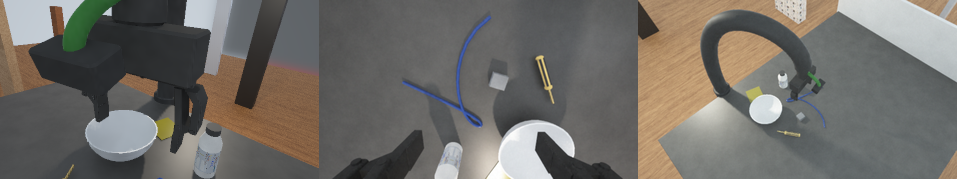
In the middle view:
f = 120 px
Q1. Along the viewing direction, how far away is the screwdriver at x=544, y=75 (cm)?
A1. I'd estimate 26.0 centimeters.

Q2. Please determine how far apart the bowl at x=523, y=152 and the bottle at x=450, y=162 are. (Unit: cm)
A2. Roughly 19.2 centimeters.

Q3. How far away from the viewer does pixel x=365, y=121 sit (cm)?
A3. Maybe 31.6 centimeters.

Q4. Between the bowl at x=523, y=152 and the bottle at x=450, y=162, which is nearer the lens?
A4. The closer one is the bottle.

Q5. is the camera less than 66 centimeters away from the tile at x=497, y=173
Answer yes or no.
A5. Yes.

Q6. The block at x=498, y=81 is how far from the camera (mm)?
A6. Depth: 262 millimeters.

